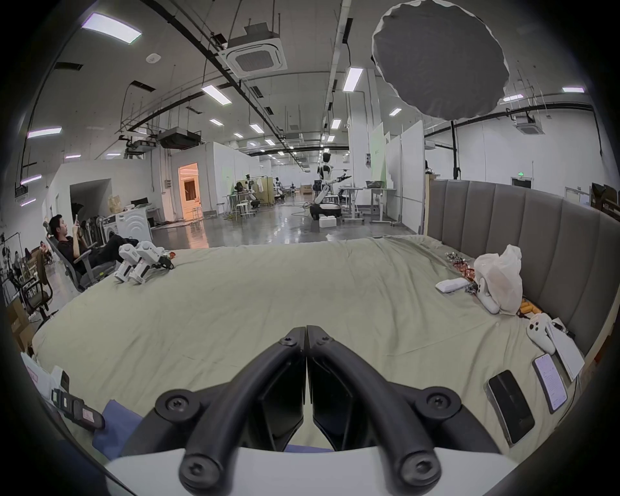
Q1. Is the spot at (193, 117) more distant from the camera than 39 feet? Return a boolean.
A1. false

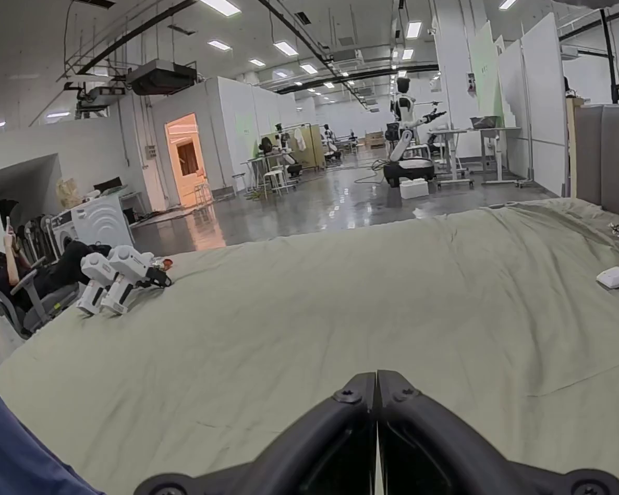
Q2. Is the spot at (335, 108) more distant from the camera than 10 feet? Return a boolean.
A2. true

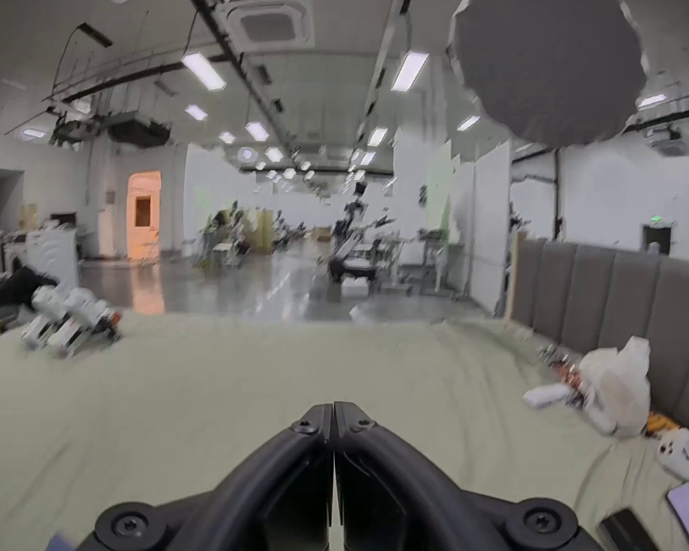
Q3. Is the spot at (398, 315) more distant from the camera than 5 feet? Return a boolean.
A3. true

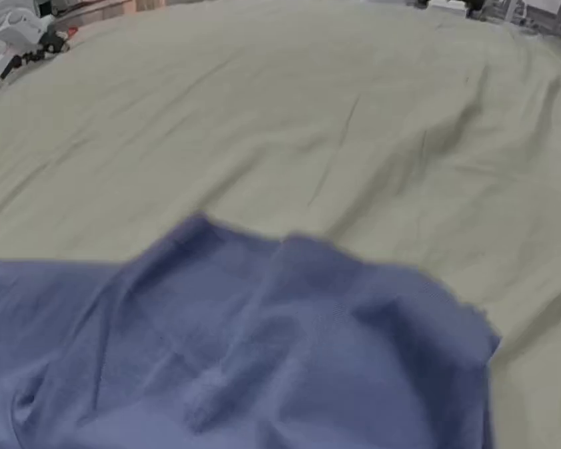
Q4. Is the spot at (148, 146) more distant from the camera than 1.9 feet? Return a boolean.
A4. false

